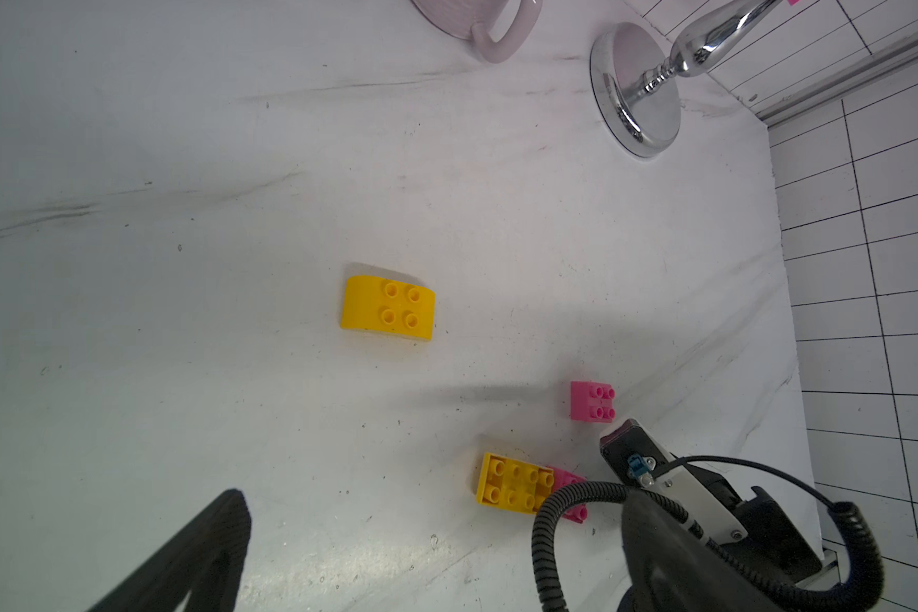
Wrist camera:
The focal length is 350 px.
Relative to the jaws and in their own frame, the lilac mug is 2 cm to the right, 16 cm up and 28 cm forward.
